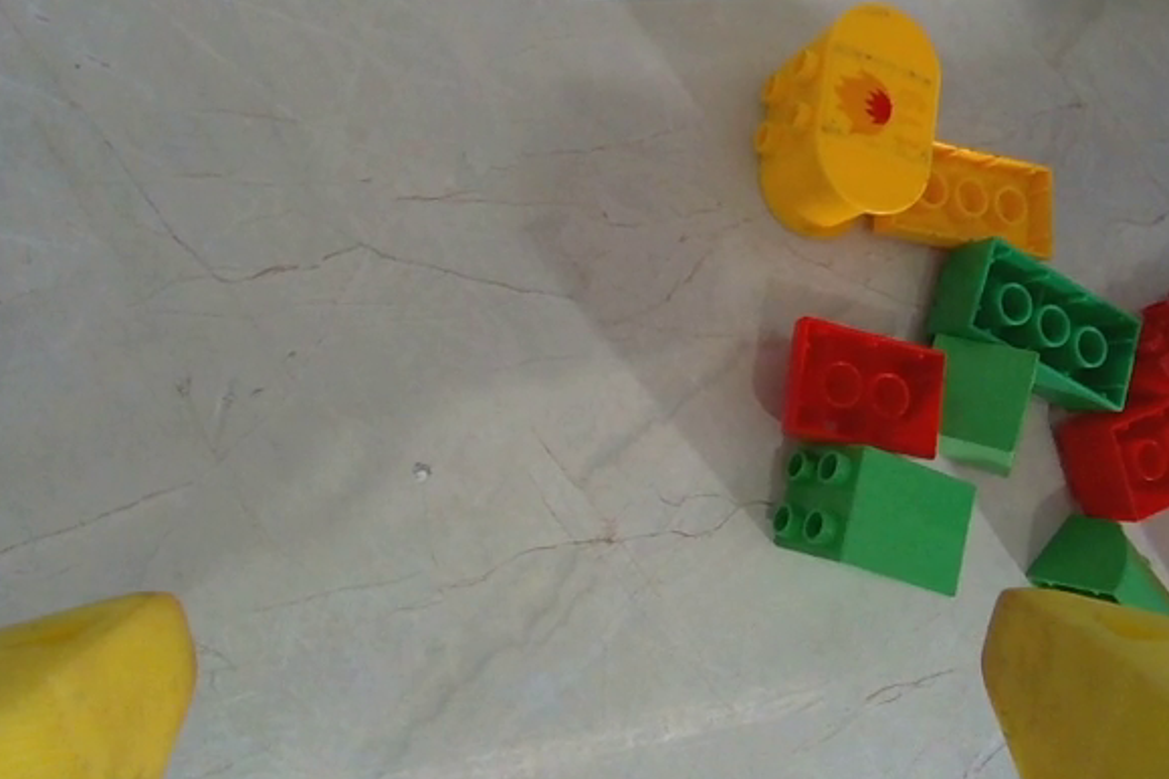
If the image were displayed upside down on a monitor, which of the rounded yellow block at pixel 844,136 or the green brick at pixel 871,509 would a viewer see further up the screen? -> the green brick
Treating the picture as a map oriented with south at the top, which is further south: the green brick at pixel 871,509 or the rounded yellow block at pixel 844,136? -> the rounded yellow block
